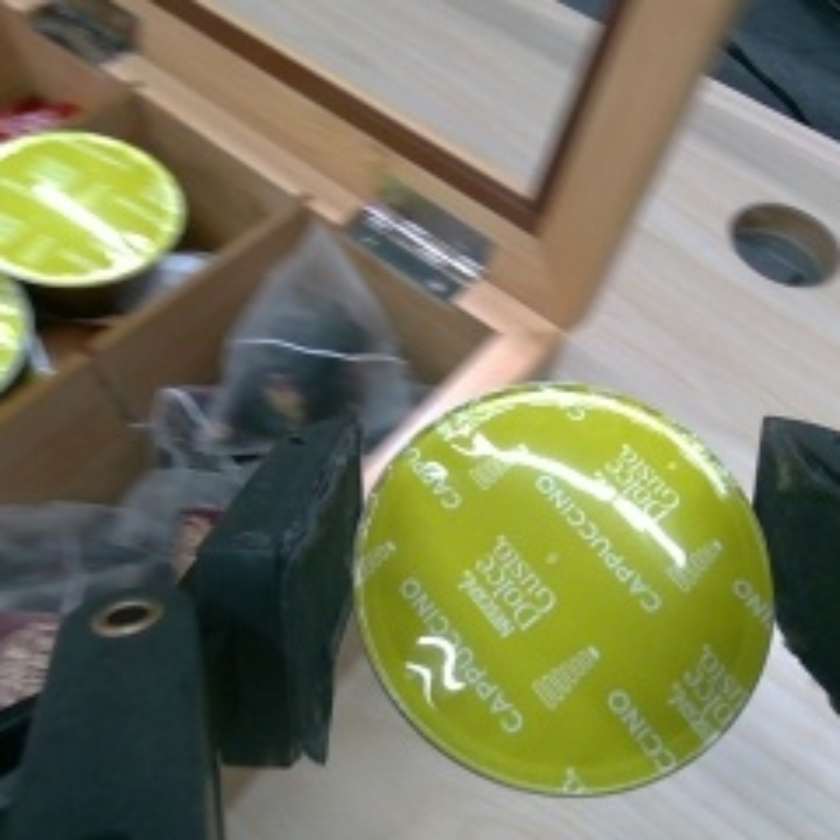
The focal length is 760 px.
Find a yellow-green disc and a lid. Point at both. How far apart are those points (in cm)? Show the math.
Yellow-green disc: pixel (561, 572), depth ≈ 8.3 cm
Lid: pixel (64, 201), depth ≈ 19.6 cm
Difference across the image ≈ 13.9 cm
Depth difference = 19.6 - 8.3 = 11.3 cm
Total distance = √(difference across the image² + depth difference²) = √(13.9² + 11.3²) = 17.9 cm
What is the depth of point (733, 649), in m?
0.082
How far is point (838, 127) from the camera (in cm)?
144.3
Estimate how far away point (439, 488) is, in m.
0.088
